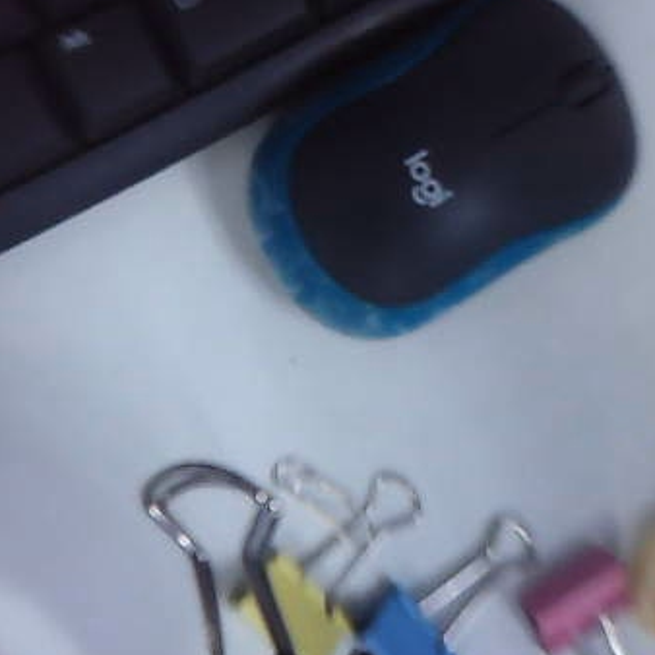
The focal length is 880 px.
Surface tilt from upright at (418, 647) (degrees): 64
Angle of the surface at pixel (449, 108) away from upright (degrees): 72
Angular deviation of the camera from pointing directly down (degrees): 10
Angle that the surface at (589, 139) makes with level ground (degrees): 26
